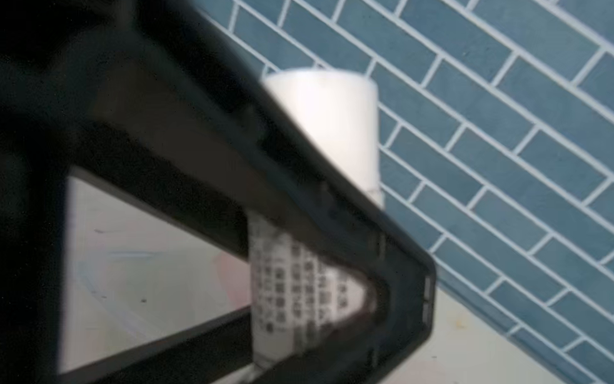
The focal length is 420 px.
Depth of the point at column 549, row 259 from the viewer?
Answer:
0.503 m
Please tell me the depth of the point at column 463, row 69 as seen from the camera.
Answer:
0.477 m
Between the point at column 515, row 339 and the point at column 604, row 149, what's closest to the camera?
Answer:
The point at column 604, row 149
So which is further, the point at column 241, row 21 or the point at column 471, row 358?
Answer:
The point at column 241, row 21
What is the depth value of the point at column 539, row 32?
Answer:
0.433 m
Length of the straight line joining the point at column 539, row 32 and the point at column 241, row 21?
Answer:
0.346 m
What distance separates the point at column 515, row 339 from the point at column 463, row 69?
Answer:
0.349 m
